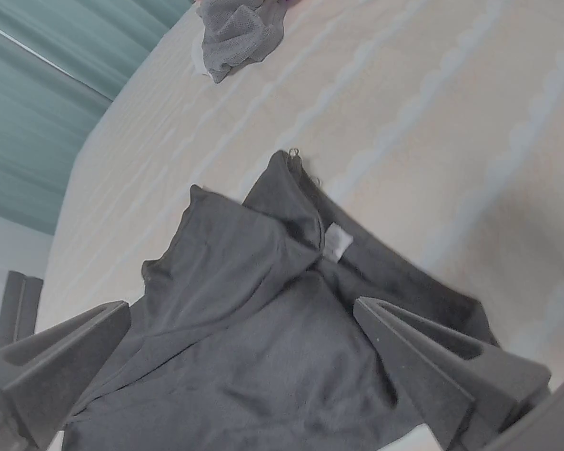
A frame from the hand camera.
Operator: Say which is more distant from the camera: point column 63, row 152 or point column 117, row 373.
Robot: Point column 63, row 152
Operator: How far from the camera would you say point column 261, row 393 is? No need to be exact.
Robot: Approx. 16 cm
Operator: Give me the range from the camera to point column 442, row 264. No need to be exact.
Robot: Approx. 14 cm
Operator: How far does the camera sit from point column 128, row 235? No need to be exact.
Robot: Approx. 35 cm
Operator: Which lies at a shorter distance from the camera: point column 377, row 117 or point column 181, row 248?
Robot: Point column 377, row 117
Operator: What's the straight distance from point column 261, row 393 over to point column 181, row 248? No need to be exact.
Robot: Approx. 16 cm
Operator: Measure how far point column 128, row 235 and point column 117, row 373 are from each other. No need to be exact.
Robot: Approx. 21 cm
